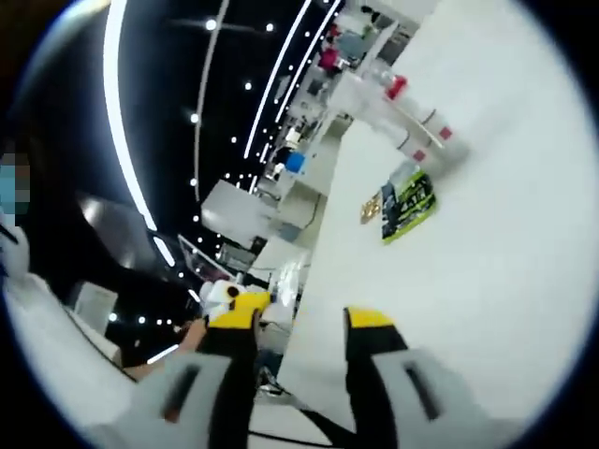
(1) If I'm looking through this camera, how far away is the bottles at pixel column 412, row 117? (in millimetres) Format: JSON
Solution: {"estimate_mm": 183}
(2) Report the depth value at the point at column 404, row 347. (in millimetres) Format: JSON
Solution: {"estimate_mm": 61}
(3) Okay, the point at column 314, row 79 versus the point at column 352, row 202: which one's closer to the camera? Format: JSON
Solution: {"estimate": "point at column 352, row 202"}
